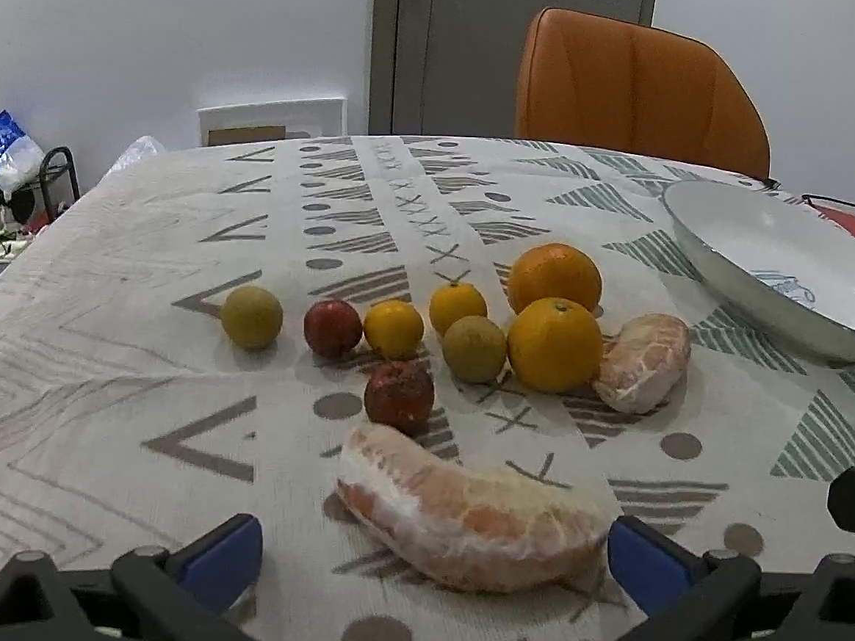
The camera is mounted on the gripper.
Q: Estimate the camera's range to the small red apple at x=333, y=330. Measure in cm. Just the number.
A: 21.1
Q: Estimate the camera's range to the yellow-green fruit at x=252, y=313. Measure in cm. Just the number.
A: 21.2
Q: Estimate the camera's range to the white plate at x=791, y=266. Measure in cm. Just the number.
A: 33.0
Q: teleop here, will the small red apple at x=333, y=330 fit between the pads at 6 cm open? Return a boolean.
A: true
